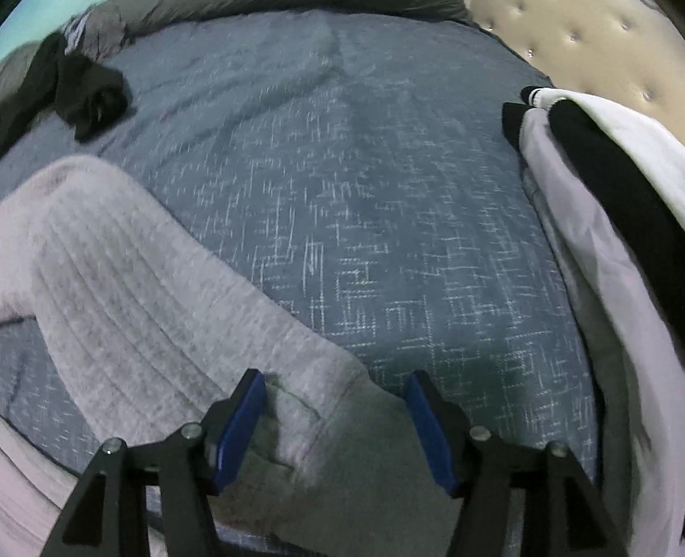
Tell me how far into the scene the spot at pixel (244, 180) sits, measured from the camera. Approx. 18 cm
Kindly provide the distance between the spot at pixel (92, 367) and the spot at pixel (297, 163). Approx. 18 cm
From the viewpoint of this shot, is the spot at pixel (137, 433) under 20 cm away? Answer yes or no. Yes
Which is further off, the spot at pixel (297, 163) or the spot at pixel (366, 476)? The spot at pixel (297, 163)
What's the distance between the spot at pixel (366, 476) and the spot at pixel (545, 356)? Approx. 12 cm
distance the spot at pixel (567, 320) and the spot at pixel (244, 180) Approx. 23 cm
